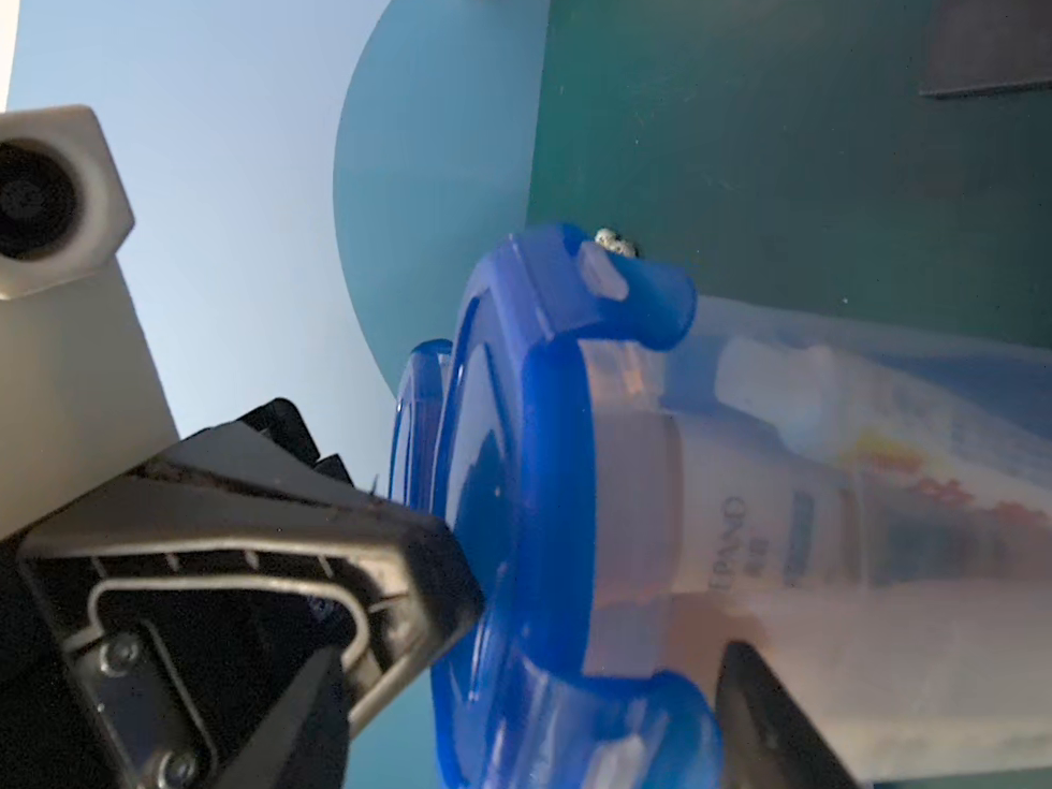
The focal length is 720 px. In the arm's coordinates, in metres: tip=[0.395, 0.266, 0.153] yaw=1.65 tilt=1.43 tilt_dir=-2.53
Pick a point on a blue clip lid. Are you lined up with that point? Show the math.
Blue clip lid: pixel (520, 531)
Where the gripper would land if it went straight down: (902, 713)
Gap right in the image ≈ 0.011 m (measured in the arm's xy plane; from this camera angle, the point appears left of the landing spot)
Gap up in the image ≈ 0.017 m
Image right, in the arm's axes = (cos(yaw), sin(yaw)) = (cos(1.65), sin(1.65)) = (-0.079, 0.997)
Image up, in the arm's axes = (-sin(yaw), cos(yaw)) = (-0.997, -0.079)
Move = gap right × image right + gap up × image up = 0.011 × (-0.079, 0.997) + 0.017 × (-0.997, -0.079) = (-0.018, 0.010) m
Goal = tip + move = (0.395, 0.266) + (-0.018, 0.010) = (0.377, 0.276) m
Length of the move = √((-0.018)² + 0.010²) = 0.021 m
Lined up (within 0.02 m)? 0.021 ≥ 0.02, so no
